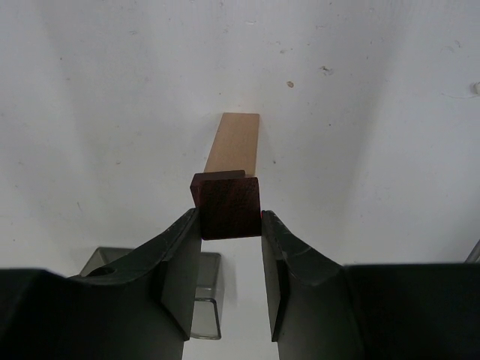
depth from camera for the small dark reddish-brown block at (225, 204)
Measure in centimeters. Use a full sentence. The camera is separated from the small dark reddish-brown block at (225, 204) by 14.5 cm.
